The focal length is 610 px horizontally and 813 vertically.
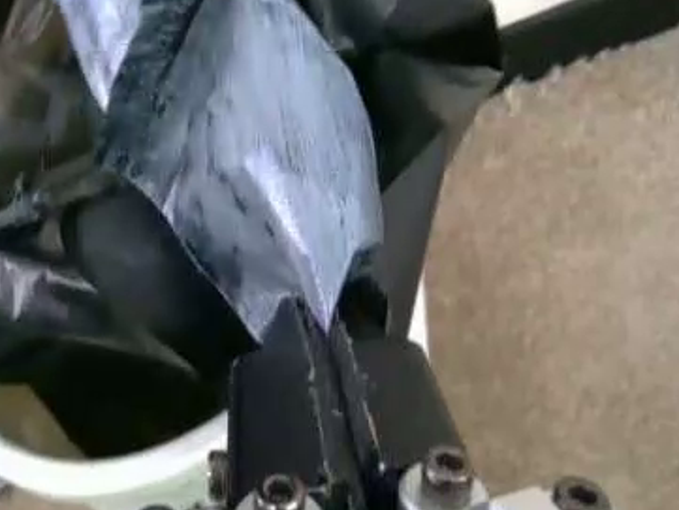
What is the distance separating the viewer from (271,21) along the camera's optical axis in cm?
14.2

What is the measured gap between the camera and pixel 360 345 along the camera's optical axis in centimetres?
11.8

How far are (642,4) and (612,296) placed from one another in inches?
8.38

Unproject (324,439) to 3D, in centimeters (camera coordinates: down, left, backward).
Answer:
(2.2, 0.3, -9.9)

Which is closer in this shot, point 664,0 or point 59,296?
point 59,296

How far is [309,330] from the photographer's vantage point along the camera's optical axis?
12.5 cm

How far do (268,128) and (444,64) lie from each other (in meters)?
0.060

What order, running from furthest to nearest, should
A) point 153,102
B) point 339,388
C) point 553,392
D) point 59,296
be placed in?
point 553,392 → point 59,296 → point 153,102 → point 339,388

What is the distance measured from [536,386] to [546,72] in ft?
0.797

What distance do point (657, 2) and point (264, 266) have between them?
1.819ft

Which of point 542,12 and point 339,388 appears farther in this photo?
point 542,12

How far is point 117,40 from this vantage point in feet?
0.475

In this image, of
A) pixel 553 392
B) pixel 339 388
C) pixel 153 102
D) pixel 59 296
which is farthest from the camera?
pixel 553 392

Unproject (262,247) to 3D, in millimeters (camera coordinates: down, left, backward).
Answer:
(-1, 18, -138)

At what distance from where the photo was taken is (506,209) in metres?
0.551

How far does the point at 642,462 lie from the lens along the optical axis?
1.406ft

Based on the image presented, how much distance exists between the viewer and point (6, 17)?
11.25 inches

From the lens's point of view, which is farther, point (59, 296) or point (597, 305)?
point (597, 305)

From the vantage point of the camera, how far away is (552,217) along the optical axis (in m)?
0.536

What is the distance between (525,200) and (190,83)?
447 millimetres

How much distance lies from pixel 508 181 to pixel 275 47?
0.451 m

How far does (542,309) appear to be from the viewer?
49.9cm

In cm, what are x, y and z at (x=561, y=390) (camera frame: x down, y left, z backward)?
(7.4, -15.6, -46.4)
